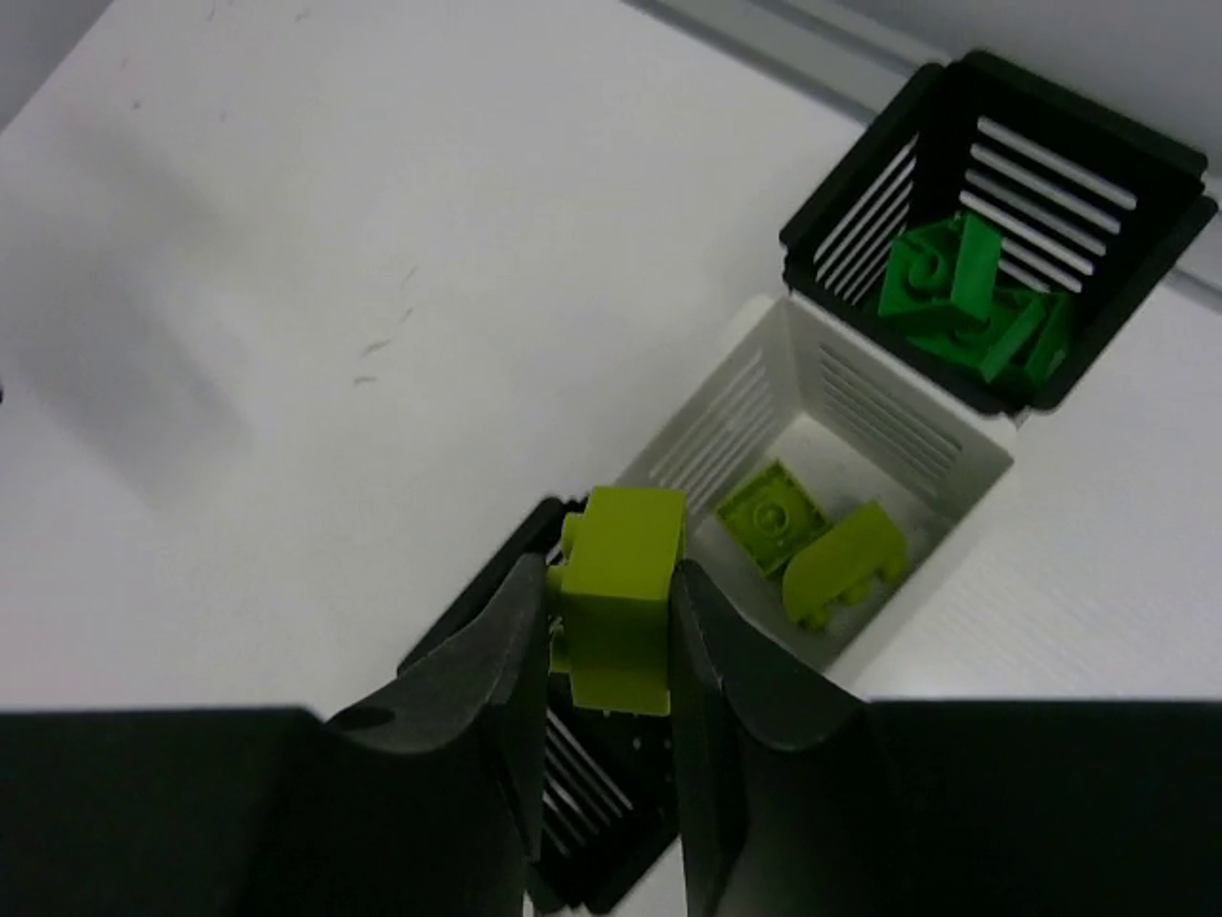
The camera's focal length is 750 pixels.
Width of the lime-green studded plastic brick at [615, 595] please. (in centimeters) Around 1.8 cm across.
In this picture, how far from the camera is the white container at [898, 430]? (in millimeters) Its depth is about 232 mm.
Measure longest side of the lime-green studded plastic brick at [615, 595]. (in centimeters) I'd put the lime-green studded plastic brick at [615, 595] at 4.3 cm.
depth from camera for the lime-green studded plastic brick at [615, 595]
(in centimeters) Approximately 12.7 cm.
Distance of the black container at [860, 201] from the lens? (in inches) That's 8.7 in.
